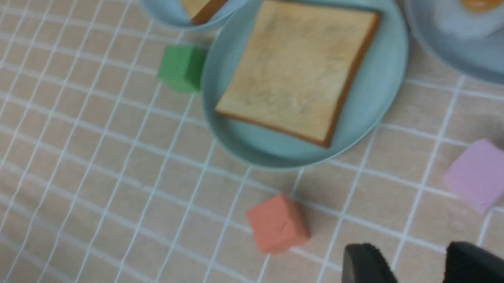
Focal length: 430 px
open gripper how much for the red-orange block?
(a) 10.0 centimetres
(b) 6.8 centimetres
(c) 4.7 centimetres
c

